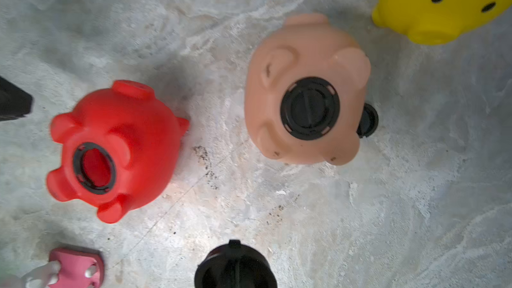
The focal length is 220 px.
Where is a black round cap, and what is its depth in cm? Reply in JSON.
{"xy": [309, 102], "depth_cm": 16.5}
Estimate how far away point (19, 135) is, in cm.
29.4
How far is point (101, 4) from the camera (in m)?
0.282
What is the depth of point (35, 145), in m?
0.291
